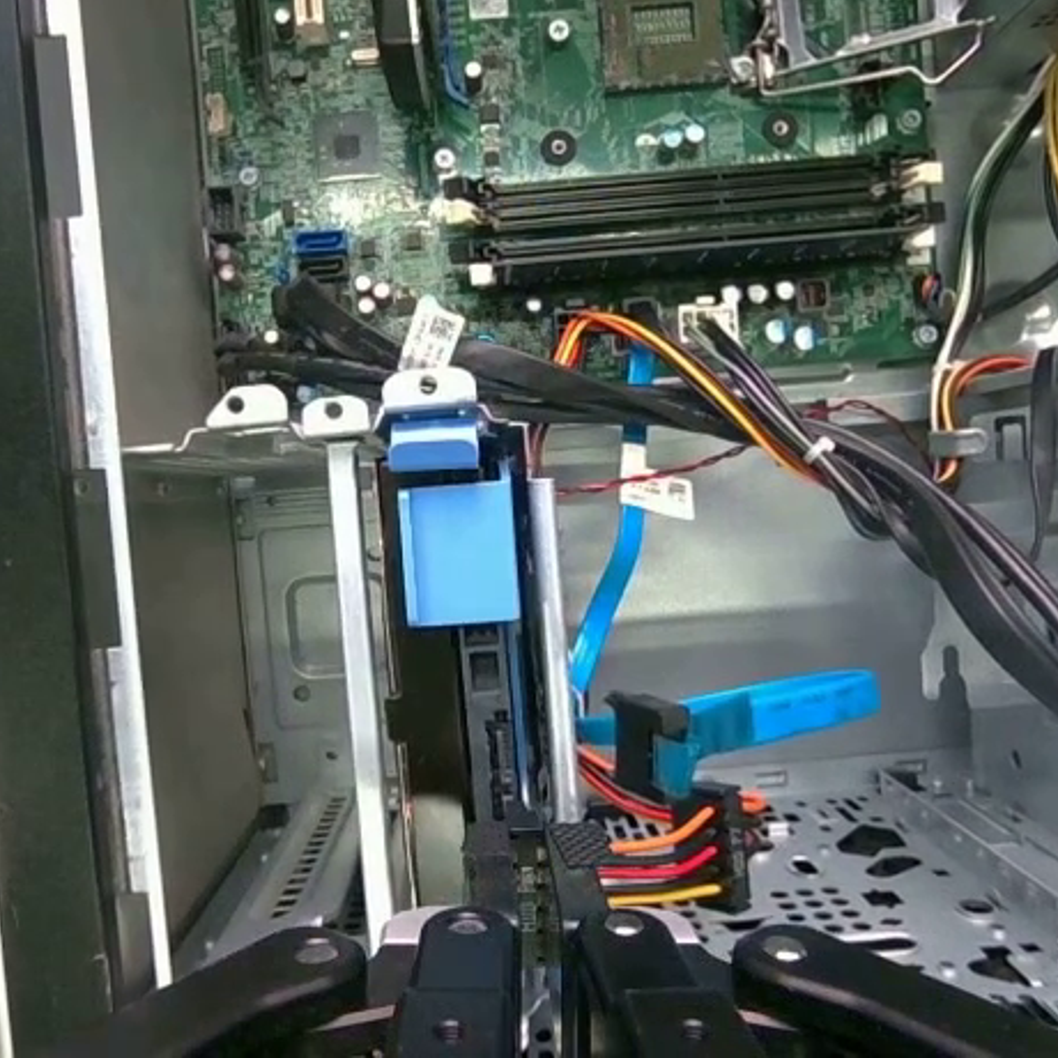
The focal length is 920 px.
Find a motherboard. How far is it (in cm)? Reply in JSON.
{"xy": [525, 139], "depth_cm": 30.8}
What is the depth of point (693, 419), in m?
0.259
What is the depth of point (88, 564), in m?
0.160
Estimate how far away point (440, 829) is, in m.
0.177
